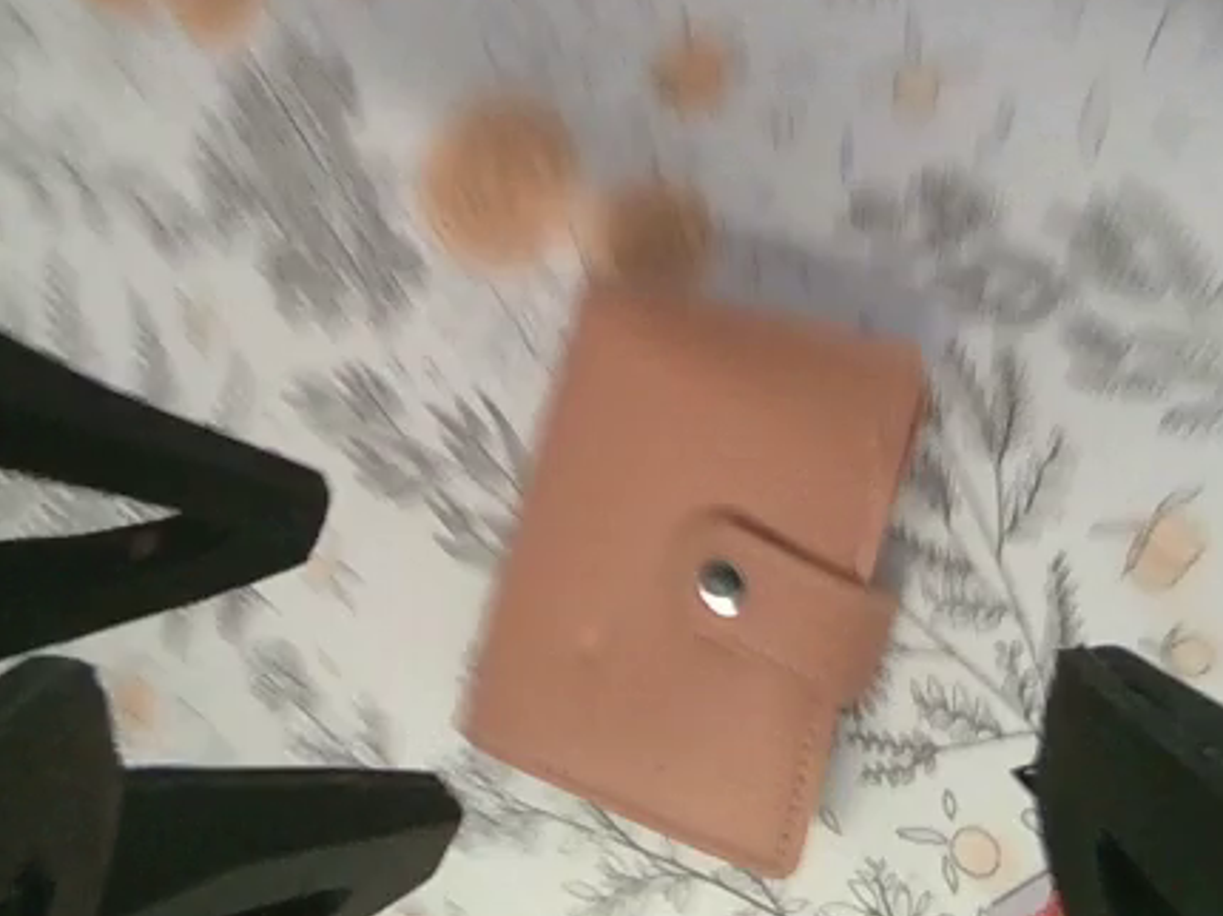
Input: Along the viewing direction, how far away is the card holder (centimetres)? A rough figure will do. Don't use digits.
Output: twenty-four centimetres
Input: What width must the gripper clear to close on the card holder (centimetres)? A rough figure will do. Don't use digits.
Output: eight centimetres
